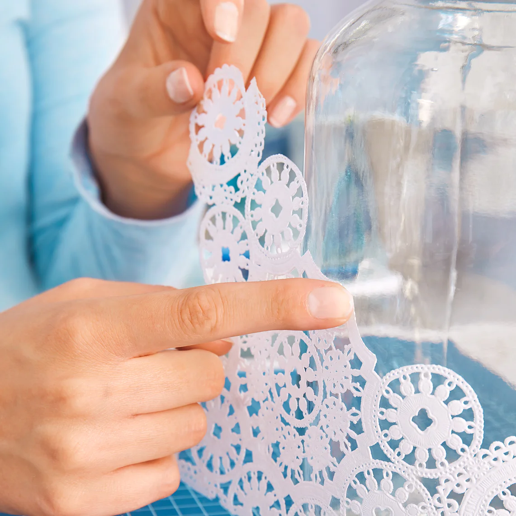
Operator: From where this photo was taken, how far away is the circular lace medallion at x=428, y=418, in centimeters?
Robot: 25.3 cm
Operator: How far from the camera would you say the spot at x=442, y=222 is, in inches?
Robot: 9.9 in
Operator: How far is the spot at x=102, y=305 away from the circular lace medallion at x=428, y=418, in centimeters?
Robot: 11.4 cm
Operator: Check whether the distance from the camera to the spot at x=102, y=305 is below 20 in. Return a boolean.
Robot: true
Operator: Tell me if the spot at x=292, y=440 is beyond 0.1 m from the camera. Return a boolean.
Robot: true
